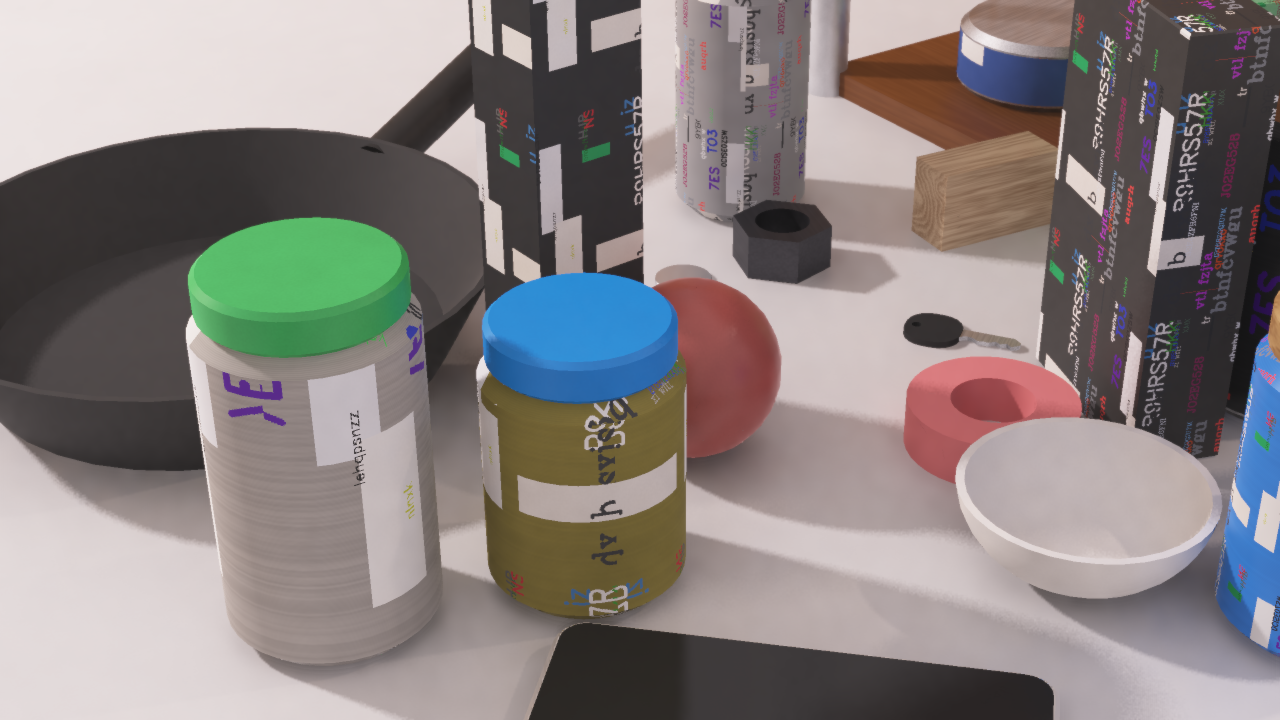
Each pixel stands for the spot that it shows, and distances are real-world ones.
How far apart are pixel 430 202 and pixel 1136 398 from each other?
0.32 m

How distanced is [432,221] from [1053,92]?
0.33 meters

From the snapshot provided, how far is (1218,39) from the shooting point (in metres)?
0.63

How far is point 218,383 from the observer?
56.8cm

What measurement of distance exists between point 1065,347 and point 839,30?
0.31 metres

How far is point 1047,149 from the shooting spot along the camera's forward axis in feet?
2.86

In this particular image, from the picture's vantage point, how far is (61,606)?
648 millimetres

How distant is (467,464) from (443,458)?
0.034ft

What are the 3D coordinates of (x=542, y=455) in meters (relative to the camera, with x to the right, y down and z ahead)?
(-0.030, 0.030, 0.602)

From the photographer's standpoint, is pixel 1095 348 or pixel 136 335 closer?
pixel 1095 348

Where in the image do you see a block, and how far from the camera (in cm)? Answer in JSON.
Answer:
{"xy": [984, 190], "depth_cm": 86.1}

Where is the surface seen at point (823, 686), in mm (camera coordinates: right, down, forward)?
(57, 101, 596)

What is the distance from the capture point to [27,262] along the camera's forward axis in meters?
0.83

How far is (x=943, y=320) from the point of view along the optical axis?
806mm

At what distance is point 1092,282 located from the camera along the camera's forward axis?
72.2 centimetres

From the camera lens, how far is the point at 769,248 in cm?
83.6

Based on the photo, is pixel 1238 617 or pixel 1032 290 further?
pixel 1032 290
